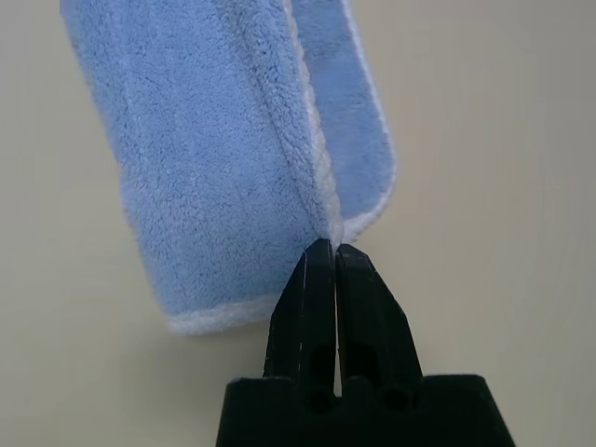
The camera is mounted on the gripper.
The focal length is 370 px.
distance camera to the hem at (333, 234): 14.5 cm
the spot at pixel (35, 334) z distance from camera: 14.1 cm
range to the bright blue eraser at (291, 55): Not visible
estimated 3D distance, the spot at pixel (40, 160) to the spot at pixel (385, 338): 14.4 cm
